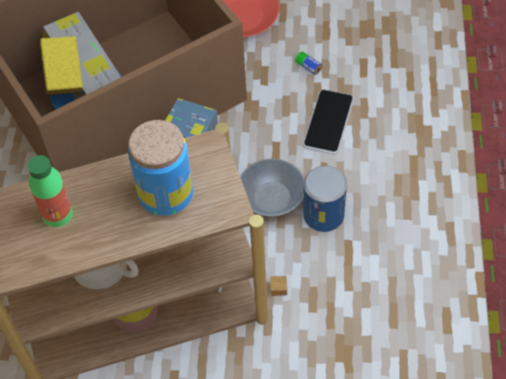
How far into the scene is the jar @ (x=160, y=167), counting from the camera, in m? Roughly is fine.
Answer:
Approx. 1.3 metres
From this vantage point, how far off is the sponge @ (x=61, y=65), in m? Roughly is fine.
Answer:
Approx. 1.8 metres
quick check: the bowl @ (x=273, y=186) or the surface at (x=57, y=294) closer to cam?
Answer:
The surface at (x=57, y=294)
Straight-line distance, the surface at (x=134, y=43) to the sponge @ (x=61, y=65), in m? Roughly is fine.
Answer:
Approx. 0.3 metres
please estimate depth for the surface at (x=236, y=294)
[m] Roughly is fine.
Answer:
Approx. 1.7 metres
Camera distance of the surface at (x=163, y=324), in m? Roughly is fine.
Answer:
Approx. 1.7 metres
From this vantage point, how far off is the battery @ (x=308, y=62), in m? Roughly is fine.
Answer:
Approx. 2.0 metres
